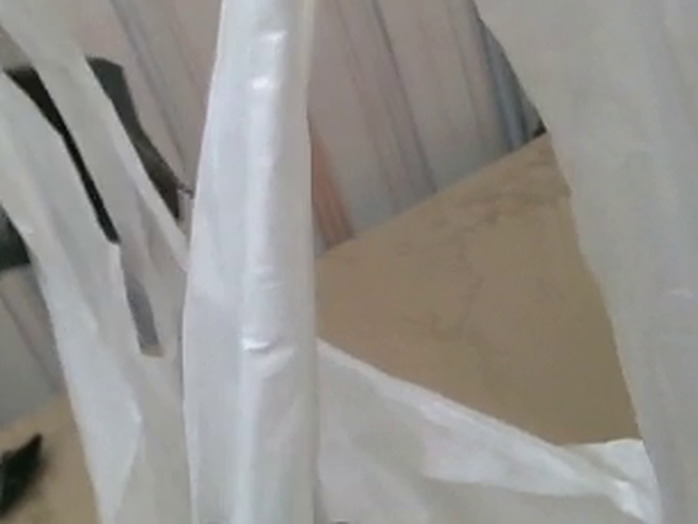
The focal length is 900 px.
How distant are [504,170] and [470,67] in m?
0.127

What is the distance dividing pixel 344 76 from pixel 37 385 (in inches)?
17.07

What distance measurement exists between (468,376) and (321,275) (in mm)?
226

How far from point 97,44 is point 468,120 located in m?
0.403

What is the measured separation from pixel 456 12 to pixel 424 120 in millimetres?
113

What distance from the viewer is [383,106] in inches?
36.79

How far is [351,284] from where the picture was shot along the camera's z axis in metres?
0.816

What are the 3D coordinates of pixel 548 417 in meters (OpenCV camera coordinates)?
(0.129, 0.102, 0.603)

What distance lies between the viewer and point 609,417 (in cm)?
58.7

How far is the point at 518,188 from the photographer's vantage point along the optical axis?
2.850ft

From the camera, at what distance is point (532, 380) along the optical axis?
2.085 feet

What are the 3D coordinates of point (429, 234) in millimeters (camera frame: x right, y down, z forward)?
(73, -25, 849)

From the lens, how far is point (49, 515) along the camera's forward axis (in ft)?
2.177

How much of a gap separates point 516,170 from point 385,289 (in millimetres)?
206

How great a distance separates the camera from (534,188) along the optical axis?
0.860m

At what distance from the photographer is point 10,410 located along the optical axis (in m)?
0.869

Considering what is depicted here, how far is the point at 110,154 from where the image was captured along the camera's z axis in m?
0.248

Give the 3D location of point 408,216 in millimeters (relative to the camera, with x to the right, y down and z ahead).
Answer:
(57, -44, 887)
